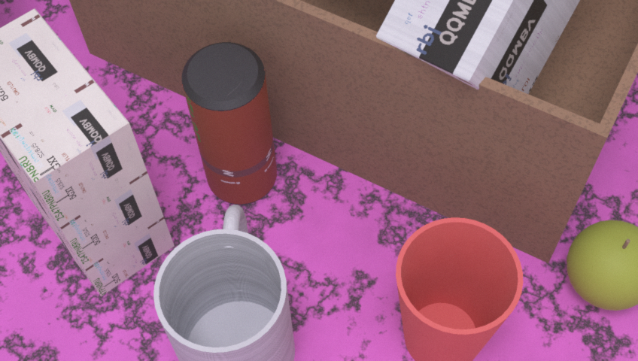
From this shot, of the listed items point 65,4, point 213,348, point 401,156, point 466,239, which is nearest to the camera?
point 213,348

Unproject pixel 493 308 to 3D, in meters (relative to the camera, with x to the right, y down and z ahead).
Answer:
(0.112, 0.082, 0.601)

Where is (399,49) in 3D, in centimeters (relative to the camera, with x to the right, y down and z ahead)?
(4.7, -7.7, 55.3)

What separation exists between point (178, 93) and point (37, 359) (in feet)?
0.76

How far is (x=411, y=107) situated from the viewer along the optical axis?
1.950ft

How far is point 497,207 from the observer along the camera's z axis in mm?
641

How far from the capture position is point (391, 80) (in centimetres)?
58.1

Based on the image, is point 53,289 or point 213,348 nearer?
point 213,348

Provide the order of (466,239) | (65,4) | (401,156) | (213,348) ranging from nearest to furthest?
(213,348) < (466,239) < (401,156) < (65,4)

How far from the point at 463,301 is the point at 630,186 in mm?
165

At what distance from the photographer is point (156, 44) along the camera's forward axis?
69.8 centimetres

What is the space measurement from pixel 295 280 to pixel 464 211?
5.12 inches

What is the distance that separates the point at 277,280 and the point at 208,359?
6.7 cm

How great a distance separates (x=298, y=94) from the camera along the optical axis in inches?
25.68

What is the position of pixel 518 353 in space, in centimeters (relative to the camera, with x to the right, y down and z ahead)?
(13.6, 11.7, 63.7)

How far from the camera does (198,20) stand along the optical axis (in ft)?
2.10

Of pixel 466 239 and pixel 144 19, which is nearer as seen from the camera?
pixel 466 239

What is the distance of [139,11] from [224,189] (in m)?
0.14

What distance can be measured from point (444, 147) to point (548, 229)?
0.09 metres

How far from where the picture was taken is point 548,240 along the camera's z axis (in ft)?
2.11

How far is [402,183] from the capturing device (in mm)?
682

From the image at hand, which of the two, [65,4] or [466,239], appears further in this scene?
[65,4]

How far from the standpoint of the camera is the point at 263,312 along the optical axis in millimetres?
651
